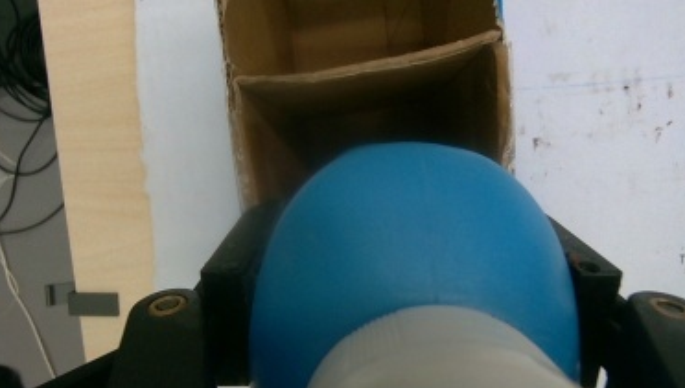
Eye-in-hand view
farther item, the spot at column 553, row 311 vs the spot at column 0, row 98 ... spot at column 0, row 98
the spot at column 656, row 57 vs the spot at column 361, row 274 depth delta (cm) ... 22.2
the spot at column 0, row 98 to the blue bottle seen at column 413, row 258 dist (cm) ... 132.5
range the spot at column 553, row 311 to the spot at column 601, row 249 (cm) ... 28.1
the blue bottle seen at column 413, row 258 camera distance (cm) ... 6.7
